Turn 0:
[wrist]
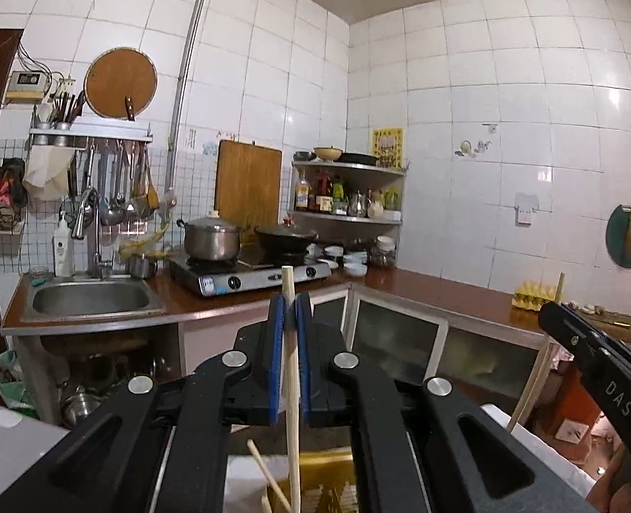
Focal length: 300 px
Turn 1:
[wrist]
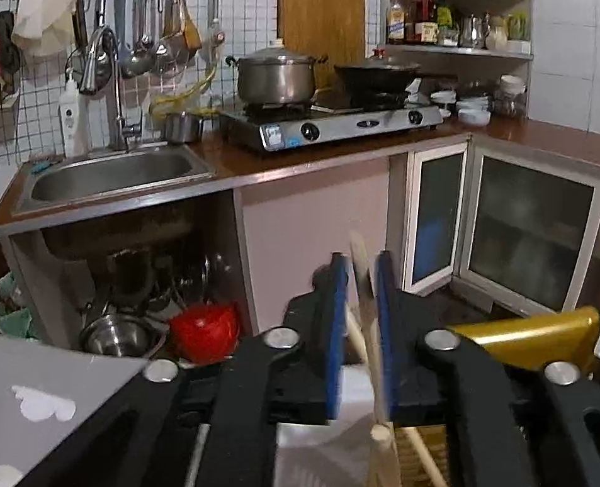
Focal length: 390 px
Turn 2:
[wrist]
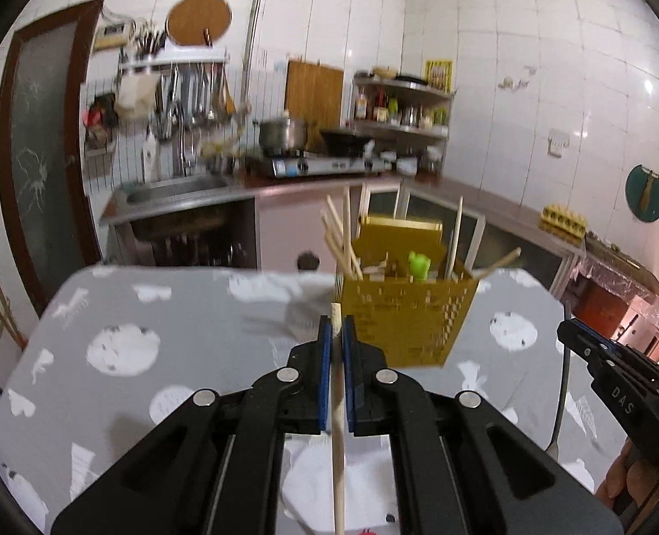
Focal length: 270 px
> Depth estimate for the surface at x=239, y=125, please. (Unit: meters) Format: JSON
{"answer_m": 1.28}
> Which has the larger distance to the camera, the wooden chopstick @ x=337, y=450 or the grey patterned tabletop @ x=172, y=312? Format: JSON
{"answer": "grey patterned tabletop"}
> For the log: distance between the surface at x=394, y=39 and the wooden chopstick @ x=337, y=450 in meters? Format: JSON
{"answer_m": 2.52}
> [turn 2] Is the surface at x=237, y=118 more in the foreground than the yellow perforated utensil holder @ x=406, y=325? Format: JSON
{"answer": false}
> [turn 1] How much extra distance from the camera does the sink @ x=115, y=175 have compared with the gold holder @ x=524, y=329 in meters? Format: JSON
{"answer_m": 0.77}
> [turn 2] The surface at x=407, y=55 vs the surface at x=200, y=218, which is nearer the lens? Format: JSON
{"answer": "surface at x=200, y=218"}
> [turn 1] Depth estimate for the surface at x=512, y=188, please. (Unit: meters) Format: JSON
{"answer_m": 1.23}
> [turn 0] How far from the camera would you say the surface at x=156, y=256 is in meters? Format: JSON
{"answer_m": 1.28}
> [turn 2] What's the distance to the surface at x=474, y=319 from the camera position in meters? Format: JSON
{"answer_m": 0.40}
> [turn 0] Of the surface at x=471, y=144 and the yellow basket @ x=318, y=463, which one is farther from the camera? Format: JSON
{"answer": "surface at x=471, y=144"}
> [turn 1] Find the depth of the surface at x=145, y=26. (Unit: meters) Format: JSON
{"answer_m": 1.08}
